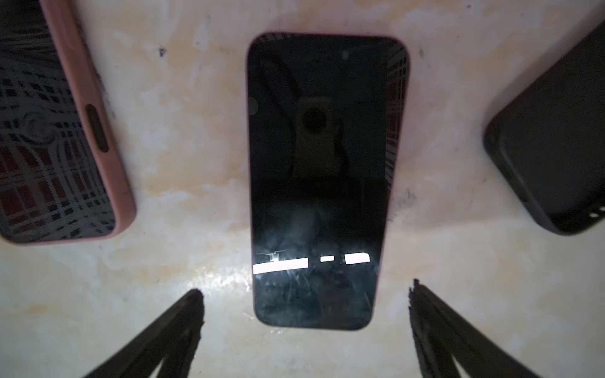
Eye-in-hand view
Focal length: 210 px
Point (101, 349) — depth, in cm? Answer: 14.6 cm
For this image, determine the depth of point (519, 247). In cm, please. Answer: 12.3 cm
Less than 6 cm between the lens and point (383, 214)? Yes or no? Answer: no
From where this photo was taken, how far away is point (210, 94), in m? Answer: 0.106 m
